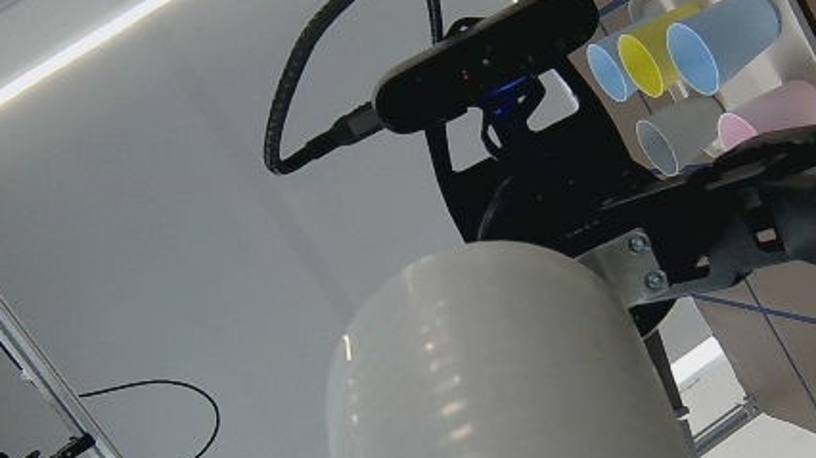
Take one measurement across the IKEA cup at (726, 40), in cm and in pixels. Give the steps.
Actual size ≈ 6.4 cm
Endpoints: (701, 11), (747, 63)
Size in the image = √((747 − 701)² + (63 − 11)²) = 69 px
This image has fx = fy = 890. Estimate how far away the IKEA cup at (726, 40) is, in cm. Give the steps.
Depth = focal length × actual size ÷ size in the image = 890 × 6.4 ÷ 69 = 82.6 cm
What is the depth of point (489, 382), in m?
0.14
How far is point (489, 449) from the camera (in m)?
0.12
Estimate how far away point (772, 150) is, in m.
0.26
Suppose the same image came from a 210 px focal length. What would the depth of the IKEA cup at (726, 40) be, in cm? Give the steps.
Depth = focal length × actual size ÷ size in the image = 210 × 6.4 ÷ 69 = 19.5 cm
